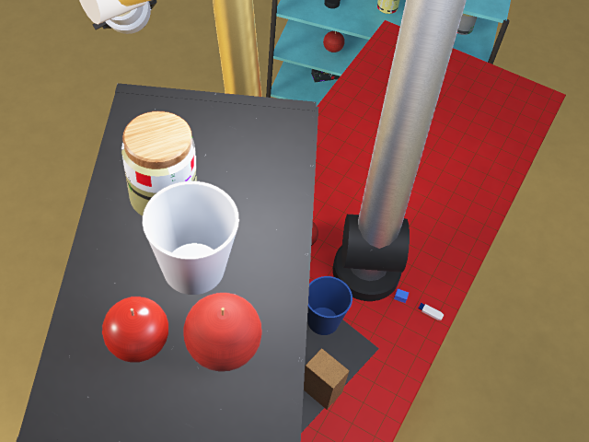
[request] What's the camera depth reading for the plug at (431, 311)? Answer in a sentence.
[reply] The plug at (431, 311) appears at a camera distance of 4.9 ft.
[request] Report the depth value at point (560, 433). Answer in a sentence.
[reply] Along the camera's viewing axis, point (560, 433) is 7.3 ft out.
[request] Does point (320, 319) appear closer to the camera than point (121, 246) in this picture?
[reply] Nope
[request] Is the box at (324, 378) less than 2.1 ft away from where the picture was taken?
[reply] Nope
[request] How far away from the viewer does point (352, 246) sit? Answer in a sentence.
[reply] Point (352, 246) sits 4.6 ft from the camera.
